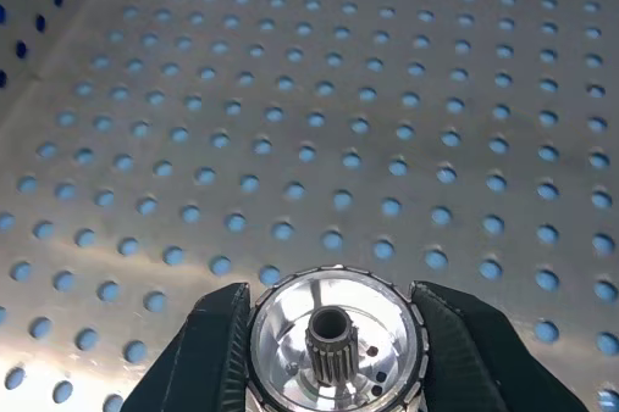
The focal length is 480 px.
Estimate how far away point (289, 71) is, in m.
0.189
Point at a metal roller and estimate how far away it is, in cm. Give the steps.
Pixel: (333, 378)
Endpoints: (249, 365), (424, 365)
Apparent size = 424 - 249 = 175 px
Real size ≈ 3.1 cm
Distance from the camera = focal length · real size / apparent size = 480 · 3.1 / 175 = 8.5 cm
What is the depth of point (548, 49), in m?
0.186
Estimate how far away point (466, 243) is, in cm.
14.9
